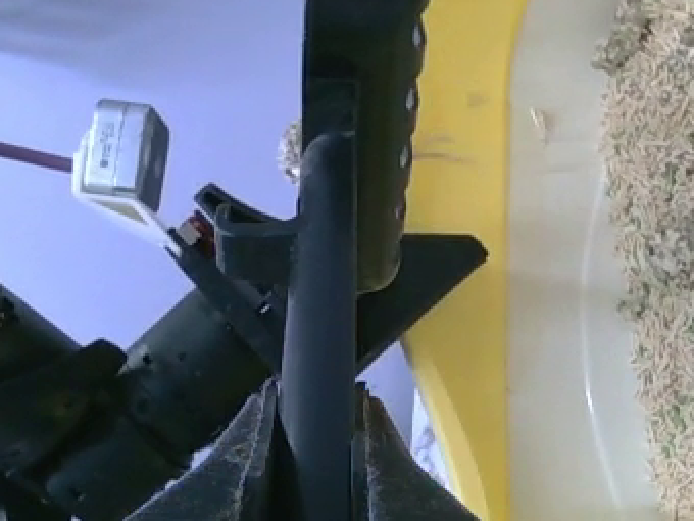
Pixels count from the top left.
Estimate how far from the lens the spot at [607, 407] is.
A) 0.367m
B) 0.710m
A)

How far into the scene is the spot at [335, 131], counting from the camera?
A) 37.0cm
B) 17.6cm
B)

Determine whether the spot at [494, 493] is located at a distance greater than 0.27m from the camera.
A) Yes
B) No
A)

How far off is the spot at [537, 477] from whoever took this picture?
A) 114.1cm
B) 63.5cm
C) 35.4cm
C)

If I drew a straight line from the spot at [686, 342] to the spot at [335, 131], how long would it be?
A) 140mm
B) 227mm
B)

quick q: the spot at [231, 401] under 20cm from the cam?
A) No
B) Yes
A)

